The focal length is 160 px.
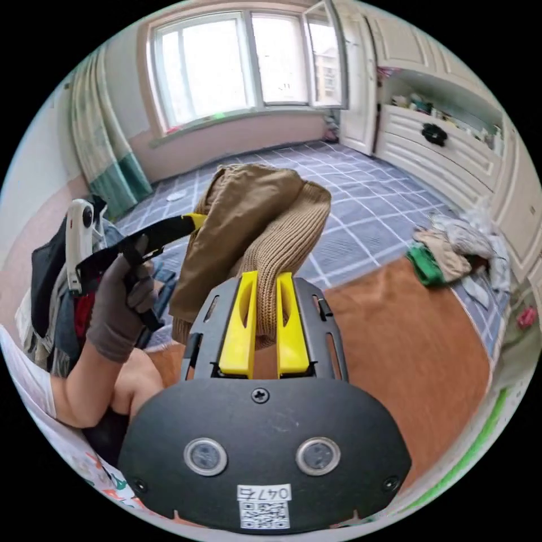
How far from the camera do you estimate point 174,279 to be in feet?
1.403

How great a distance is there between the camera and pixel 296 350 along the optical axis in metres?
0.066

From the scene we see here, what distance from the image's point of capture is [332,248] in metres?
0.481

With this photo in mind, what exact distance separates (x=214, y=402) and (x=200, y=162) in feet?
5.481

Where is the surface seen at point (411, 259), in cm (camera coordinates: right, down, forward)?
(45.3, -5.3, 40.1)

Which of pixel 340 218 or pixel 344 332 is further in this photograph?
pixel 340 218

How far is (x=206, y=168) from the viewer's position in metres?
1.110

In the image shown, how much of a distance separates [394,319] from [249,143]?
166.3cm

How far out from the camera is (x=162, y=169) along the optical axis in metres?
1.037

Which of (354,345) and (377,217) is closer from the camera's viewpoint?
(354,345)

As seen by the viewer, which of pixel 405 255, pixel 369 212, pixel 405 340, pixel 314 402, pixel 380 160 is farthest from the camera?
pixel 380 160

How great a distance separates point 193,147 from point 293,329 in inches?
64.53

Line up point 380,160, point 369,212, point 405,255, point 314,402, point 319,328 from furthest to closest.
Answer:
1. point 380,160
2. point 369,212
3. point 405,255
4. point 319,328
5. point 314,402

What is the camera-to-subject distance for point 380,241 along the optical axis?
0.480 meters

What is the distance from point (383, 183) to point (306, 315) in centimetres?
110.9

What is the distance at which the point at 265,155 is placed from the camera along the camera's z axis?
3.755 ft

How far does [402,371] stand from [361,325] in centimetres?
15.9

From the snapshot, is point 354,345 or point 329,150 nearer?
point 354,345

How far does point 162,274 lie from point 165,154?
1313 mm

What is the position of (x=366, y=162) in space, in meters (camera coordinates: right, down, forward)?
(0.736, -0.894, 0.938)

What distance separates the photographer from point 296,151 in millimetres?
1166

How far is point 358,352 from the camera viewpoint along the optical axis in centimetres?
30.0

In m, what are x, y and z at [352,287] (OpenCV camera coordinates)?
(0.213, 0.030, 0.394)
